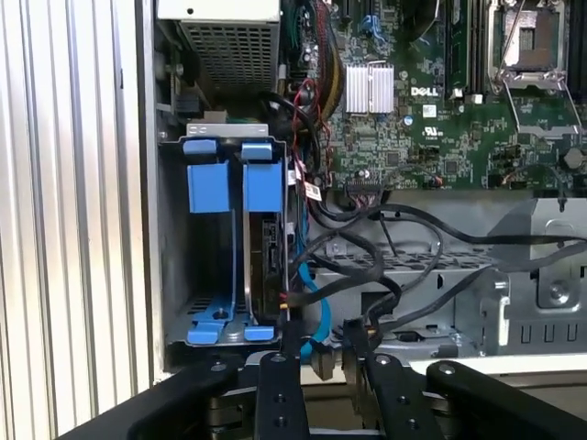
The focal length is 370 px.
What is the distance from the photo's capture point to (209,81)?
267 millimetres

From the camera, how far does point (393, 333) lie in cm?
26.6

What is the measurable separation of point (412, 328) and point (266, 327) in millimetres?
127

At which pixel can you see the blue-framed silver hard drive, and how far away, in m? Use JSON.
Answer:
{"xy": [268, 260], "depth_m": 0.206}

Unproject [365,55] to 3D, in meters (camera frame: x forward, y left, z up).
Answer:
(0.337, -0.068, 0.158)

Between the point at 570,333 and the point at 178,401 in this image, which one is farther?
the point at 570,333

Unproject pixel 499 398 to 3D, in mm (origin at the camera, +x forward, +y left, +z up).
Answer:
(85, -49, -41)

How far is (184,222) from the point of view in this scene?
259 millimetres

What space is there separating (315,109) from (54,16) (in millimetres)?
256

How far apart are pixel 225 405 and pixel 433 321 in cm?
22.0

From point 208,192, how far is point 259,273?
2.11 inches

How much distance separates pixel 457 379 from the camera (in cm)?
9.5

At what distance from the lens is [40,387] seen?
334 mm

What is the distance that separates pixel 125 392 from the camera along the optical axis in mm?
343

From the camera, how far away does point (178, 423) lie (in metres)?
0.086

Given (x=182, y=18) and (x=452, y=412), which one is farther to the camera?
(x=182, y=18)

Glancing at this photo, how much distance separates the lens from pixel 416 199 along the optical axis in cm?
36.4

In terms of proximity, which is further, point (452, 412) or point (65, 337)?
point (65, 337)
